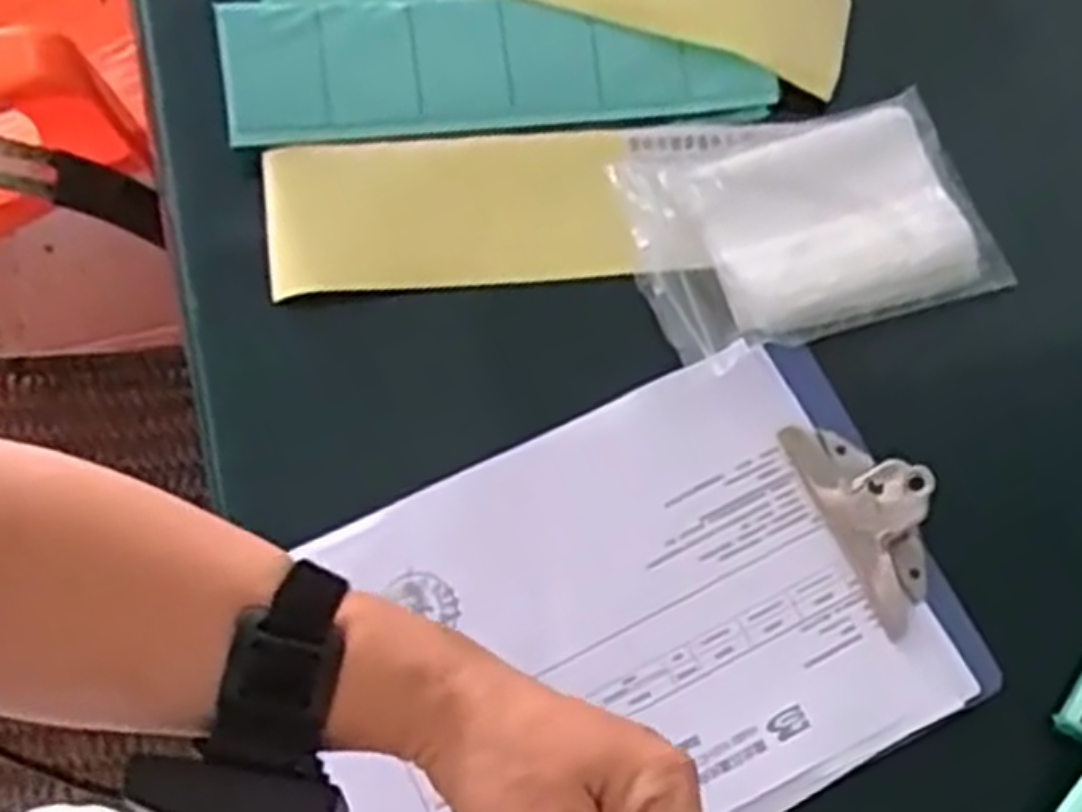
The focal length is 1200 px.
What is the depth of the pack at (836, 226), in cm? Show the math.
Endpoints: (635, 276), (964, 187)
Actual span ≈ 18.3 cm
Span in the image = √((964 − 635)² + (276 − 187)²) = 341 px
Depth = focal length × actual span ÷ span in the image = 1200 × 18.3 ÷ 341 = 64.4 cm
